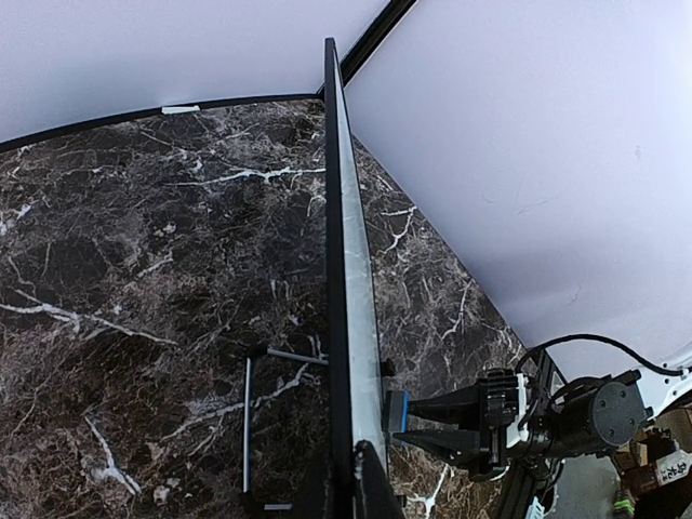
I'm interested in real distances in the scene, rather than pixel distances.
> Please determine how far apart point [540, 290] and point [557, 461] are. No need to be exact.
342 millimetres
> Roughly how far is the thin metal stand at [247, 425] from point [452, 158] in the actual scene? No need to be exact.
608 millimetres
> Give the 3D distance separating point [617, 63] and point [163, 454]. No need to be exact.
810 millimetres
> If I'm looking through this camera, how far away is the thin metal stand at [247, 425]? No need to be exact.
300 millimetres
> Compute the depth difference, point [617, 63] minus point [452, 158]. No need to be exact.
-252 millimetres
